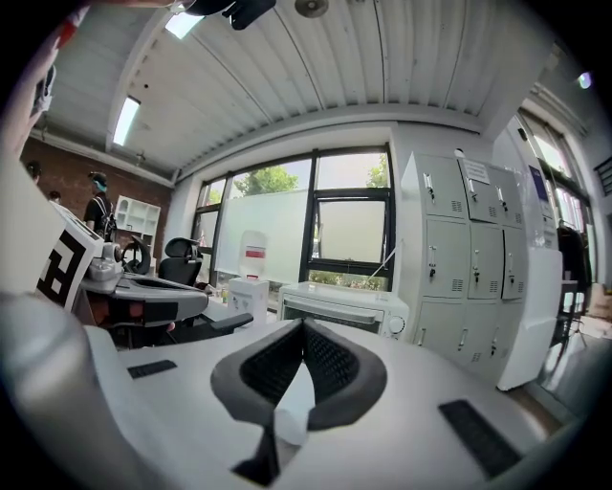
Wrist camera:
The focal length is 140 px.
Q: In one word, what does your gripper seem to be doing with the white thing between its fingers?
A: Grasping
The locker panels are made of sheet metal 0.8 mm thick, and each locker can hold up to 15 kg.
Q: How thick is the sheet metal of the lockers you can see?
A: 0.8 mm
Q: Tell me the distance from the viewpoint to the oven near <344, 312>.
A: About 38 cm
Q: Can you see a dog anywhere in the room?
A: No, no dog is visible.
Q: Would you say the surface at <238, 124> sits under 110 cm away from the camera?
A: No
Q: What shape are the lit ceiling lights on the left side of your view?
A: Long rectangles
